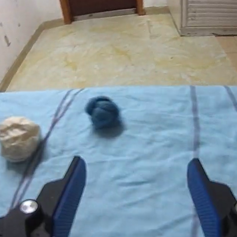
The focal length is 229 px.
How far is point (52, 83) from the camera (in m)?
1.59
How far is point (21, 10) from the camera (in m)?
1.87
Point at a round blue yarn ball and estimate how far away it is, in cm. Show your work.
Location: (103, 112)
Opposite edges: (95, 97), (112, 129)
Size in pixels = √((112 − 95)² + (129 − 97)²) = 36 px
Real size ≈ 3.9 cm
Distance from the camera = focal length × real size / size in pixels = 229 × 3.9 / 36 = 24.8 cm
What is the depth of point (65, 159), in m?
0.22
